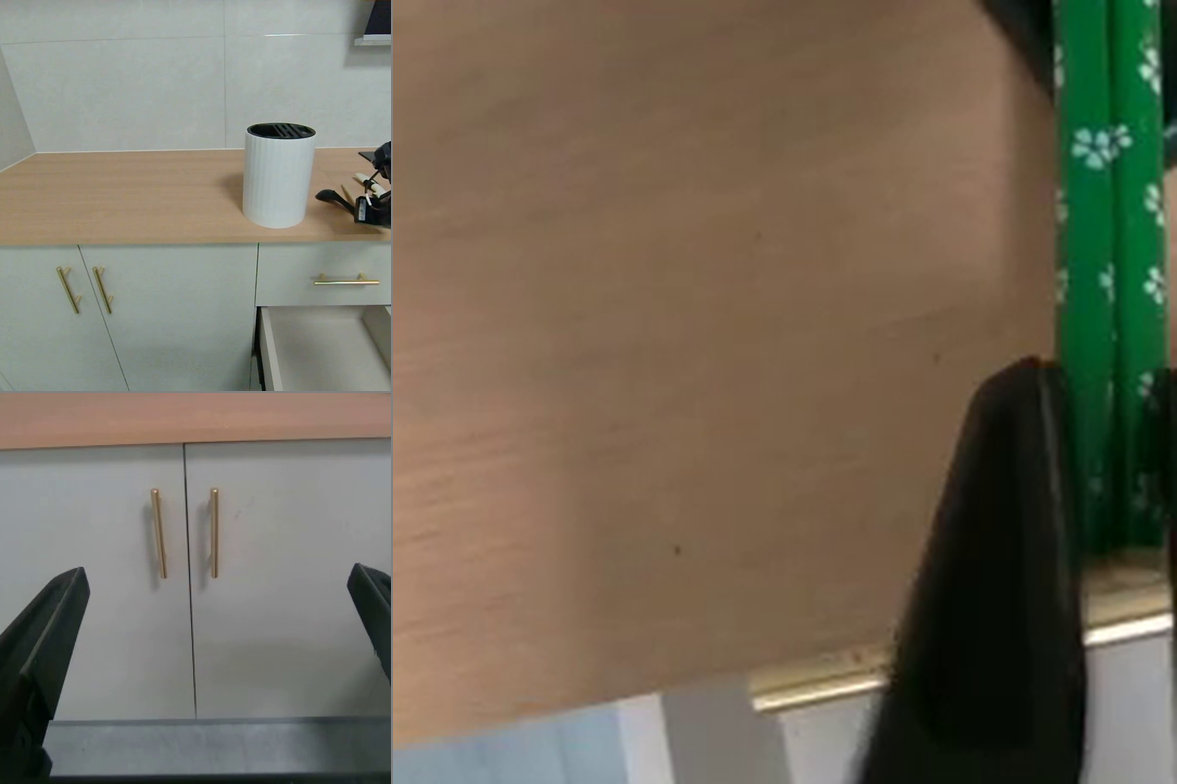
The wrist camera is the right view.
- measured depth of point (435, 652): 16.5cm
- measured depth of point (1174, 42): 13.8cm
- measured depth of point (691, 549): 15.6cm
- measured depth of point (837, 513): 15.1cm
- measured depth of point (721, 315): 16.0cm
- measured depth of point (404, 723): 16.6cm
